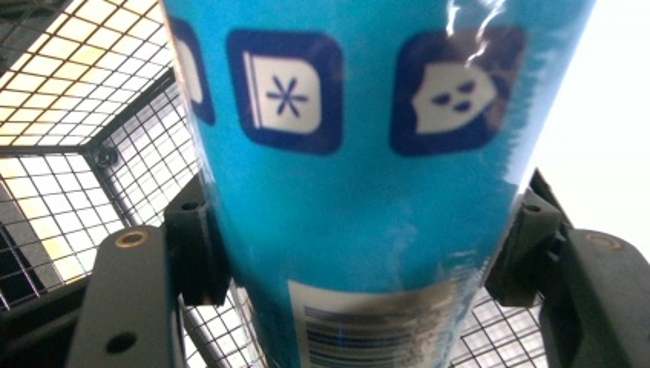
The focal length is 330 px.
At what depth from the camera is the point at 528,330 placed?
176 millimetres

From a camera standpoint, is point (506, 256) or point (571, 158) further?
point (571, 158)

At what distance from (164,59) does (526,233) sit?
209 millimetres

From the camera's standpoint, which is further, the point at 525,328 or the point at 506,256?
the point at 525,328

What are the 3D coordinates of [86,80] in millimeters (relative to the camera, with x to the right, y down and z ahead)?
(-137, -60, 190)

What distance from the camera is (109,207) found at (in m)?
0.23

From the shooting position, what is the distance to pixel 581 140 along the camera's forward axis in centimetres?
16.0

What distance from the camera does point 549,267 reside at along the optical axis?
0.07 metres

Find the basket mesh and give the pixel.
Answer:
(69, 167)

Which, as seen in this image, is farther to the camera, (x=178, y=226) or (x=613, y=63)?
(x=613, y=63)

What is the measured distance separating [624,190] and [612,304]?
0.14m

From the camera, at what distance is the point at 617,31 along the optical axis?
0.15 meters

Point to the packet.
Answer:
(361,154)

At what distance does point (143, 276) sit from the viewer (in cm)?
6.2

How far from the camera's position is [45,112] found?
19.2cm

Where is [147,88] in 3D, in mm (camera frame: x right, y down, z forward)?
(-112, -61, 209)

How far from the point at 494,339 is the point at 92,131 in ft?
0.91

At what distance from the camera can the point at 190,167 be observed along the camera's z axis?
215mm
